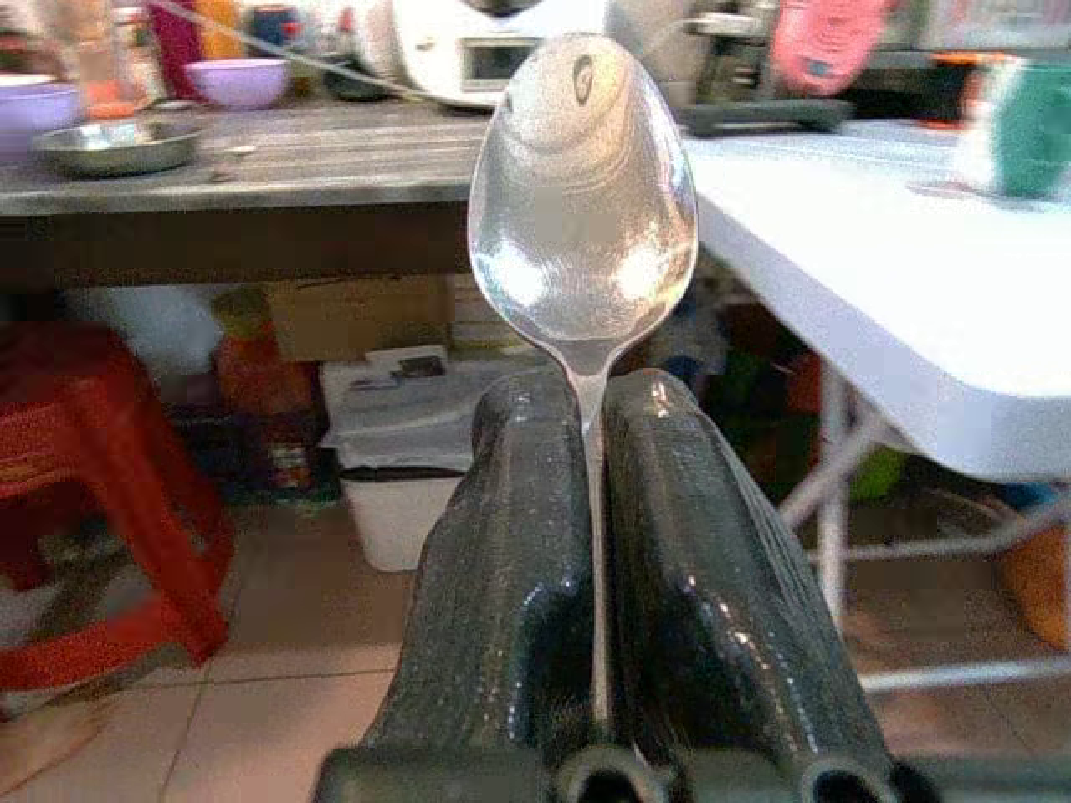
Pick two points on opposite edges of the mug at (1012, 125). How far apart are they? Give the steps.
True span ≈ 10.1 cm
Endpoints: (1012, 57), (1012, 194)
Span in pixels = 194 - 57 = 137 px
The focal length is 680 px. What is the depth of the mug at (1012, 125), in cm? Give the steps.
Distance = focal length * true span / span in pixels = 680 * 10.1 / 137 = 50.1 cm
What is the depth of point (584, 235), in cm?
11.2
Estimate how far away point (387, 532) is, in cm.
113.3
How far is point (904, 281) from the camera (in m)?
0.39
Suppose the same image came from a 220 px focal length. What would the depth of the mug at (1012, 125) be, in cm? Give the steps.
Distance = focal length * true span / span in pixels = 220 * 10.1 / 137 = 16.2 cm
